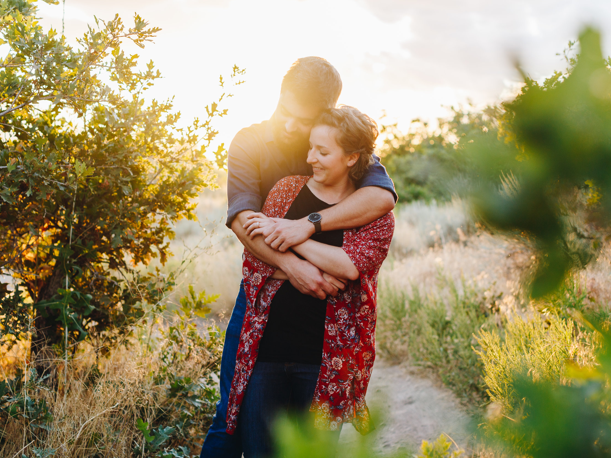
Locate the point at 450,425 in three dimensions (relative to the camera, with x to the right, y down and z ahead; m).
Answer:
(1.07, 1.45, 3.05)

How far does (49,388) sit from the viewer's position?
214cm

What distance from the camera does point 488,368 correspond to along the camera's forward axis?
2093 millimetres

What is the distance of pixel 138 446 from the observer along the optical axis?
6.95 ft

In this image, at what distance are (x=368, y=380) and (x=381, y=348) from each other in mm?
3097

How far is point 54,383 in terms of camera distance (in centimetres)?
250

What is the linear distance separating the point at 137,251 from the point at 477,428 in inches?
106

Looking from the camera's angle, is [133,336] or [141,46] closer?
[141,46]

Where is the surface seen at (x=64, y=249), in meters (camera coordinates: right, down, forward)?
(-1.40, 0.12, 2.43)

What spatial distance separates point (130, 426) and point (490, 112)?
2509mm

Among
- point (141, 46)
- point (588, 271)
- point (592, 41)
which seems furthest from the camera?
point (141, 46)

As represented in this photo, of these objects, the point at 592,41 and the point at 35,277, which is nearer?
the point at 592,41

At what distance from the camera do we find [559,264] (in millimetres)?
840

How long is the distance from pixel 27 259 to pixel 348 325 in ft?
6.85

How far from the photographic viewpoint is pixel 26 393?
2030 millimetres

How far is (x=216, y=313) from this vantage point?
19.1 ft

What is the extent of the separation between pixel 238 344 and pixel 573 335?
1805 millimetres

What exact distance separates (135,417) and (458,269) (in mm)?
4543

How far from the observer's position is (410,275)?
599 cm

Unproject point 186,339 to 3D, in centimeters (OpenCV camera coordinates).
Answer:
(-85, 80, 299)

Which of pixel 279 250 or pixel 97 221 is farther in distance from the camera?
pixel 97 221

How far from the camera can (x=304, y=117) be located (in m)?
1.76

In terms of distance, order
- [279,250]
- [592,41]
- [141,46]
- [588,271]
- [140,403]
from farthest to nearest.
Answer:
[140,403] → [141,46] → [279,250] → [588,271] → [592,41]
